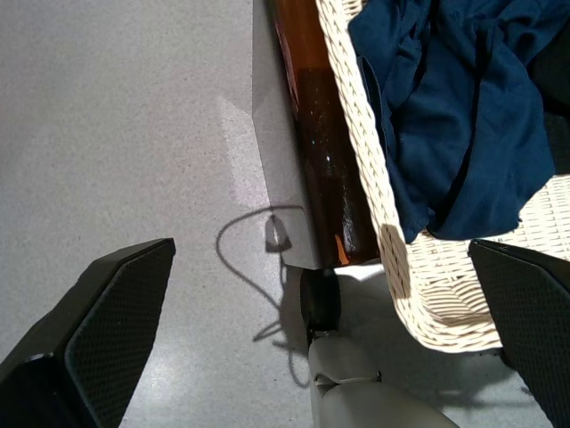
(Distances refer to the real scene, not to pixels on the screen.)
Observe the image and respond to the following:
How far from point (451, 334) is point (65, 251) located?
685 millimetres

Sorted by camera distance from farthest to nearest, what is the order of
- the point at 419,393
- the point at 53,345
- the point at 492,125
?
the point at 419,393 > the point at 492,125 > the point at 53,345

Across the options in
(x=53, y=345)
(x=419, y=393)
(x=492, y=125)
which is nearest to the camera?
(x=53, y=345)

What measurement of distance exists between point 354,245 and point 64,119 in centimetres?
66.9

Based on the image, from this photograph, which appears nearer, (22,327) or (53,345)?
(53,345)

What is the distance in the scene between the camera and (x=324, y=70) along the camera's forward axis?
271 millimetres

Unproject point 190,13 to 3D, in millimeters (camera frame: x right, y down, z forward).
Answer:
(-179, -396, 674)

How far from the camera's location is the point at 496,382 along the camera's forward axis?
584 mm

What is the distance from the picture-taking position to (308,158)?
0.290m

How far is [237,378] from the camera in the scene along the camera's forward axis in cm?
63.2

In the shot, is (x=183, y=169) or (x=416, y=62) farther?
(x=183, y=169)

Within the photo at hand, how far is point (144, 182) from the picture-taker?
0.662 m

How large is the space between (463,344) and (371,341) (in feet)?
1.335

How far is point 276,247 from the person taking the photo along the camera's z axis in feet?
2.107

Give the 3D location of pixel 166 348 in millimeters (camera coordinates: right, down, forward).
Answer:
(-215, 242, 642)

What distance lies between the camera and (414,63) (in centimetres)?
24.0

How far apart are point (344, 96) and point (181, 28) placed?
57.1cm

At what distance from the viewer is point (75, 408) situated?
0.210 ft

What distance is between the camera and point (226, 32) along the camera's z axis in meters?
0.667

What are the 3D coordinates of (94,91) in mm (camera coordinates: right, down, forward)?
(-368, -247, 680)

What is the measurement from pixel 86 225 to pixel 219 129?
31.3cm

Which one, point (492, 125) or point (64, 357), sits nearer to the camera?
point (64, 357)

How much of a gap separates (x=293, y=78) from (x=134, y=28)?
1.816ft
